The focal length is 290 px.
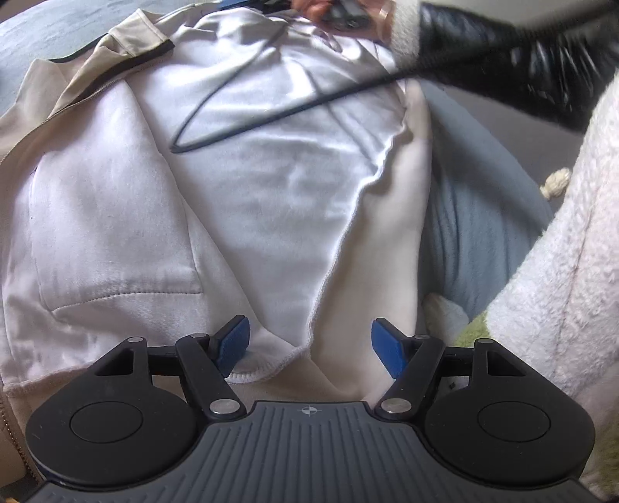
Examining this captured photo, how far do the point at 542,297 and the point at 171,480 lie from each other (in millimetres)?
256

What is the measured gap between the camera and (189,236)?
17.3 cm

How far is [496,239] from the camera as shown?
0.405 metres

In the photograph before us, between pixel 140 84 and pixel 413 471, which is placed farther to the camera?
pixel 140 84

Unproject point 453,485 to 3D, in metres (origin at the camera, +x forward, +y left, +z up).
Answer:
(0.035, -0.025, -0.041)

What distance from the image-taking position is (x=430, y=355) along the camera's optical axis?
83 mm

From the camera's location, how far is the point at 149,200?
0.535 ft

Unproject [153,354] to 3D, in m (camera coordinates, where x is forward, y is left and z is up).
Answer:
(0.083, 0.053, -0.033)

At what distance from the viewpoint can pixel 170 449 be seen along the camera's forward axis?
43 mm

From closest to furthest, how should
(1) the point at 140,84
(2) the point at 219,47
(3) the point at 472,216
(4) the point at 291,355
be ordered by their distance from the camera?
(4) the point at 291,355 → (1) the point at 140,84 → (2) the point at 219,47 → (3) the point at 472,216

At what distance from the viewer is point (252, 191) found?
9.23 inches

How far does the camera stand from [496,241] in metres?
0.403

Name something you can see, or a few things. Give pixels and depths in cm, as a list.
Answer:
- grey-blue bed (476,216): 41.2 cm

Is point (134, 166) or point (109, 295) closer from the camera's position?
point (109, 295)

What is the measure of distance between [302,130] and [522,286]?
0.271 meters

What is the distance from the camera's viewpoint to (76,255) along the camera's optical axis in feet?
0.413

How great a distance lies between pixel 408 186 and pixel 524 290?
0.190 metres

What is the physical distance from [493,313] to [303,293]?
18.7 cm
